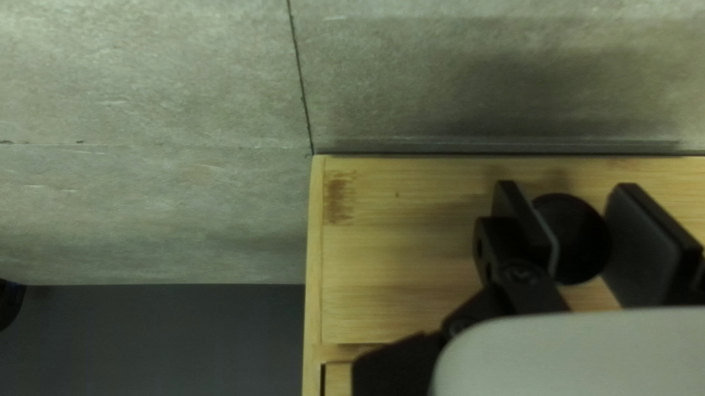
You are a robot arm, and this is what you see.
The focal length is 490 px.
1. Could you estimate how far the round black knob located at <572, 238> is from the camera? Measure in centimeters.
About 15.2 centimetres.
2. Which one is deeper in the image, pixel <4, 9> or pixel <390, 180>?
Pixel <390, 180>.
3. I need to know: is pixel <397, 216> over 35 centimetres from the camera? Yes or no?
No.
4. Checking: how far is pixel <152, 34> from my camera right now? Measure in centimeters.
About 14.1 centimetres.
